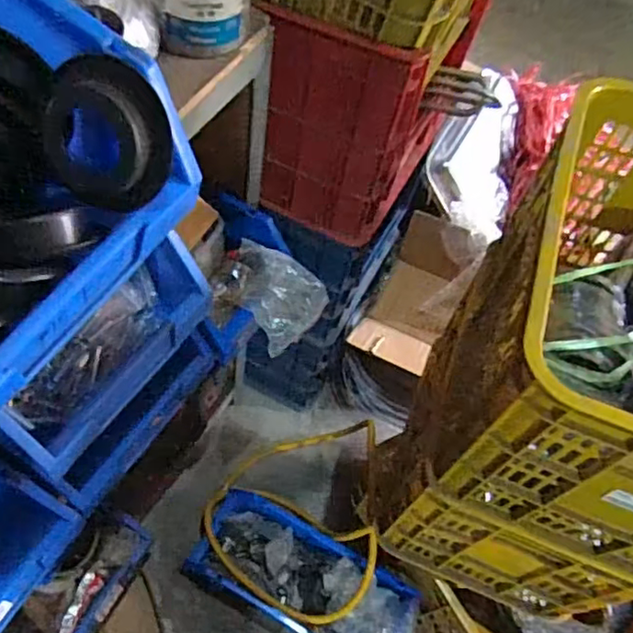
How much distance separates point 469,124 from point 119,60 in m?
1.153

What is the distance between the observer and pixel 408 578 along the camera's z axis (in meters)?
1.215

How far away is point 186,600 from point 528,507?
81.2 cm

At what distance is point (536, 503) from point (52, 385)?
0.610m

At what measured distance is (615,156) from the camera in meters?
0.953

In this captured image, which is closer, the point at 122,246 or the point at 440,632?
the point at 122,246

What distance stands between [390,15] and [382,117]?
137 millimetres

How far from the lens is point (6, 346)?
388 millimetres

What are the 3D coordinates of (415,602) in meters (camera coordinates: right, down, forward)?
(0.198, 0.581, 1.220)

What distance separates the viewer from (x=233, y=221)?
947mm

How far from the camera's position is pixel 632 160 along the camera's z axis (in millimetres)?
946

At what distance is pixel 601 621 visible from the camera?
1113 millimetres

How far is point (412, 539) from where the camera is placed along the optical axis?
103.1 centimetres

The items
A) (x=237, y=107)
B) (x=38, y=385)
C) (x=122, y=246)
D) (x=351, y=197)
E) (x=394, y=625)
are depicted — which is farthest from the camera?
(x=394, y=625)

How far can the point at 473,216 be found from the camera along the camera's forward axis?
1.466m

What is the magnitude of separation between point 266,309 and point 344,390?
65.2cm

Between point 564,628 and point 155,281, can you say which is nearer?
point 155,281

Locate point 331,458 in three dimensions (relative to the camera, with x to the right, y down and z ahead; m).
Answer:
(0.032, 0.353, 1.484)

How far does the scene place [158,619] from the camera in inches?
48.49

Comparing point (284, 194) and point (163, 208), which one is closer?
point (163, 208)

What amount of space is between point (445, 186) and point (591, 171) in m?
0.508

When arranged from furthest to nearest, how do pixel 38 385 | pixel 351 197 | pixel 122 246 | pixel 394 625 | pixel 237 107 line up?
pixel 394 625, pixel 351 197, pixel 237 107, pixel 38 385, pixel 122 246

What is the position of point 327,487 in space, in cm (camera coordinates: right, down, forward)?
(2.3, 42.0, 146.8)
